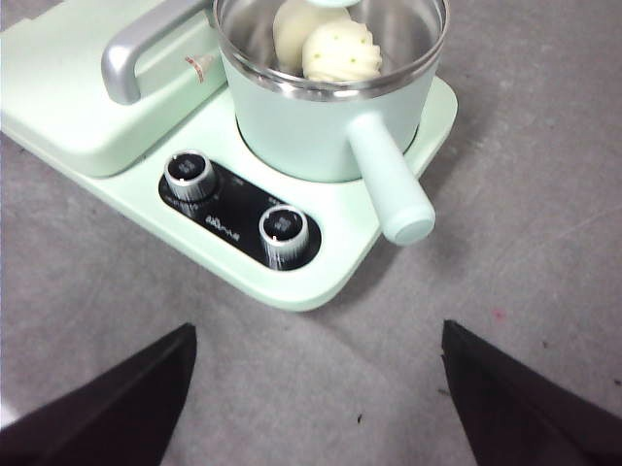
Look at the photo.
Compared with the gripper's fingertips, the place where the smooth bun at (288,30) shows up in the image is higher.
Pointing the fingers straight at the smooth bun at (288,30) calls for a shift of 2cm to the left and 9cm up.
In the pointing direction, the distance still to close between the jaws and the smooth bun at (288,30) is 26cm.
